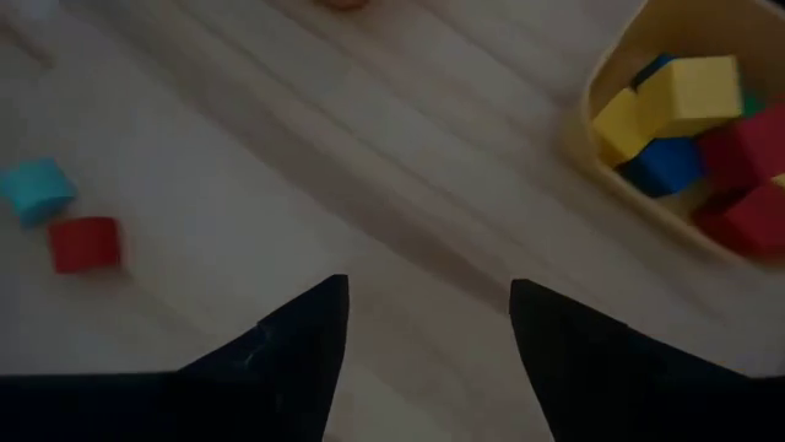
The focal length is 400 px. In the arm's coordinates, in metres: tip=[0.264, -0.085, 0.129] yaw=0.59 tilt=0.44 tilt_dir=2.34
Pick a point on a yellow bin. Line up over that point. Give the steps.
Yellow bin: at (687, 136)
Spot straight below the gripper: (432, 270)
Offset right in the image ~ 0.138 m
Offset up in the image ~ 0.073 m
Image right, in the arm's axes = (cos(yaw), sin(yaw)) = (cos(0.59), sin(0.59)) = (0.831, 0.556)
Image up, in the arm's axes = (-sin(yaw), cos(yaw)) = (-0.556, 0.831)
Move = offset right * image right + offset up * image up = 0.138 * (0.831, 0.556) + 0.073 * (-0.556, 0.831) = (0.074, 0.137) m
Target = tip + move = (0.264, -0.085) + (0.074, 0.137) = (0.338, 0.052) m
Distance to move = sqrt(0.074**2 + 0.137**2) = 0.156 m
Lined up before the move (within 0.02 m)? 0.156 >= 0.02, so no
